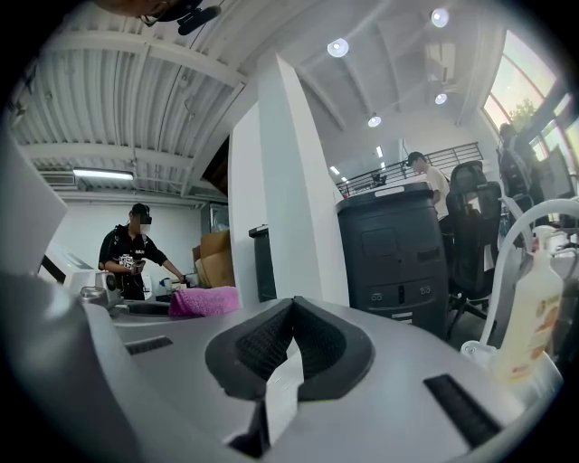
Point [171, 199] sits 2.63 m from the camera.
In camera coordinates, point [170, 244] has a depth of 2.72 m.
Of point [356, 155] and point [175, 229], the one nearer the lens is point [175, 229].
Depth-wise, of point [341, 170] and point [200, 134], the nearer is point [200, 134].
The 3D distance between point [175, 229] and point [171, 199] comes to 0.75 m.
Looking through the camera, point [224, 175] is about 2.47 m away.
